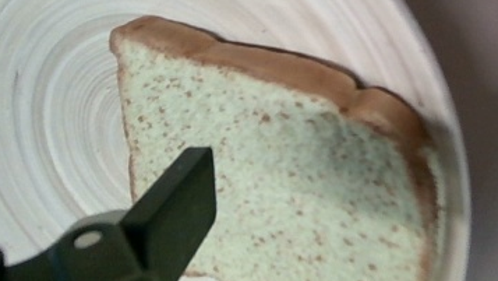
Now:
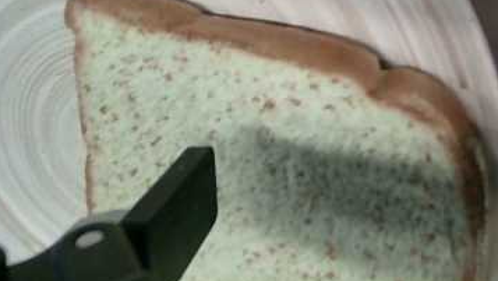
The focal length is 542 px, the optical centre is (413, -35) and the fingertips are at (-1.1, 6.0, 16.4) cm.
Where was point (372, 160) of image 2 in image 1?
[345, 165]
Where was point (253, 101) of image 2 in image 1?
[253, 114]
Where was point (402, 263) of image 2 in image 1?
[373, 249]
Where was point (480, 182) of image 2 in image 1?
[432, 184]
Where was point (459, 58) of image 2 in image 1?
[415, 81]
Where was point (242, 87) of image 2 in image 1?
[244, 103]
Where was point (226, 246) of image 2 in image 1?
[238, 232]
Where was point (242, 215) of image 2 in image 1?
[249, 207]
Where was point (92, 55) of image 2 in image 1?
[131, 75]
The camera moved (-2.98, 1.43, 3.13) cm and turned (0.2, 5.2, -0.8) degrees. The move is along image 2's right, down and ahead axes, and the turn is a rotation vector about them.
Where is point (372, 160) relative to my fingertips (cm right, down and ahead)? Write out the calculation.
In image 1: (345, 165)
Lens distortion: small
Without the rotation = (345, 165) rotated by (-0.2, -5.2, 0.8) degrees = (291, 169)
Disparity in x = 291 - 372 = -81 px
Pixels from centre = 291 - 413 = -122 px
Depth = (focal length * move right - pixels from centre * move ahead) / disparity = (542 * (-2.98) - (-122) * 3.13) / (-81) = (-1615.16 - (-381.86)) / (-81) = -1233.3 / (-81) = 15.2 cm
Right of the camera = (x - centre x) * depth / focal length = (372 - 413) * 15.2 / 542 = -1.1 cm
Down from the camera = (y - centre y) * depth / focal length = (160 - (-35)) * 15.2 / 542 = 5.5 cm
From the fingertips = (right, down, depth) - fingertips = (-1.1, 5.5, 15.2) - (-1.1, 6.0, 16.4) = (0.0, -0.5, -1.2) cm
If I closed now, would that point be between the fingertips? yes
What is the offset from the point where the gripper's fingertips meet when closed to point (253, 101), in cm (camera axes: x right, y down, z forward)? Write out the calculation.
In image 1: (253, 114)
Lens distortion: small
Without the rotation = (253, 114) rotated by (-0.2, -5.2, 0.8) degrees = (196, 118)
Disparity in x = 196 - 253 = -57 px
Pixels from centre = 196 - 413 = -217 px
Depth = (focal length * move right - pixels from centre * move ahead) / disparity = (542 * (-2.98) - (-217) * 3.13) / (-57) = (-1615.16 - (-679.21)) / (-57) = -935.95 / (-57) = 16.4 cm
Right of the camera = (x - centre x) * depth / focal length = (253 - 413) * 16.4 / 542 = -4.8 cm
Down from the camera = (y - centre y) * depth / focal length = (101 - (-35)) * 16.4 / 542 = 4.1 cm
From the fingertips = (right, down, depth) - fingertips = (-4.8, 4.1, 16.4) - (-1.1, 6.0, 16.4) = (-3.7, -1.9, 0.0) cm
If I closed now, would that point be between the fingertips? no
